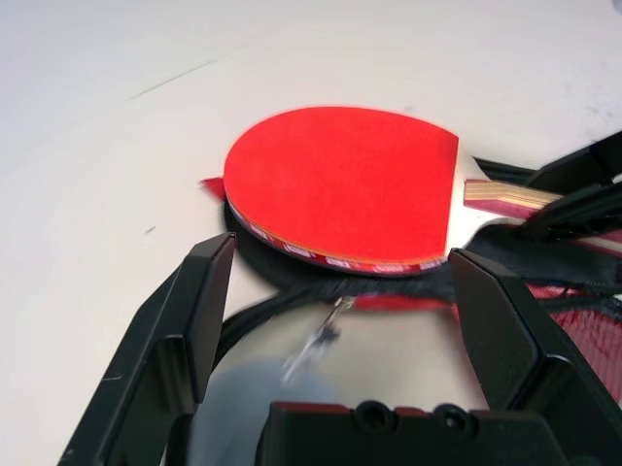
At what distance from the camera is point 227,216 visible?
0.27 metres

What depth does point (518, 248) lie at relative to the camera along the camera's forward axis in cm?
24.7

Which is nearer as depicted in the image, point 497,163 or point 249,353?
point 249,353

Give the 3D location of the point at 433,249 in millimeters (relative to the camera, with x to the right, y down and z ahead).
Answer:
(68, 8, 213)

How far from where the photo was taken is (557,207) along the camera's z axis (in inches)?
8.46

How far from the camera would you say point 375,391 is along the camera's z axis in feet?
0.67

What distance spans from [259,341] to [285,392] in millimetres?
33

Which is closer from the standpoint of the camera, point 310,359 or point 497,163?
point 310,359

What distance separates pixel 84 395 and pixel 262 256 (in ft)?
0.41

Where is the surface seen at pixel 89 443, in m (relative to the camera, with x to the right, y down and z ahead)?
(-0.034, 0.032, 0.059)

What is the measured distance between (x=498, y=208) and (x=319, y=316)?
0.13 metres

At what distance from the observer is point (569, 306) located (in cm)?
21.8

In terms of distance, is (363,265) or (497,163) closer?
(363,265)

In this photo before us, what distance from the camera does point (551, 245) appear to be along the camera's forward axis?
9.60 inches

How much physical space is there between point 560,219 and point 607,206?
2.4 centimetres

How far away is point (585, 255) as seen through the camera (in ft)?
0.79

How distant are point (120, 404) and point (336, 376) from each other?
0.16 meters

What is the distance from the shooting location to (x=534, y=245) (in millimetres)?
246

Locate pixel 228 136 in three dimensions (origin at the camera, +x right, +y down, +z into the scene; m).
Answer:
(-0.070, -0.084, 0.325)

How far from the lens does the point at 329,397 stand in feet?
0.66

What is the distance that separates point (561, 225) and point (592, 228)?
0.01 metres
